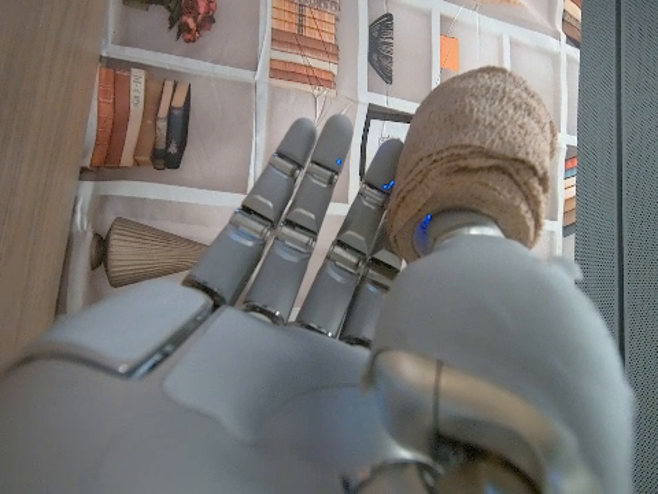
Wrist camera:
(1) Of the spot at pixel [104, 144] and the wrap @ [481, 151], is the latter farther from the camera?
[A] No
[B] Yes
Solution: [A] No
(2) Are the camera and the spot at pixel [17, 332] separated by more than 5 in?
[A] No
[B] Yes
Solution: [B] Yes
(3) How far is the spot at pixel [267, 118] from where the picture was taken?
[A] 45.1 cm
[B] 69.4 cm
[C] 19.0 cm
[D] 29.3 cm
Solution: [A] 45.1 cm
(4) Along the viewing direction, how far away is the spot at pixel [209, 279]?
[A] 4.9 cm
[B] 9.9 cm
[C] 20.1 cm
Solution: [B] 9.9 cm
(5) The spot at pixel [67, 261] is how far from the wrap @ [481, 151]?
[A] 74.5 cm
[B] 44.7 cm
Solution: [B] 44.7 cm
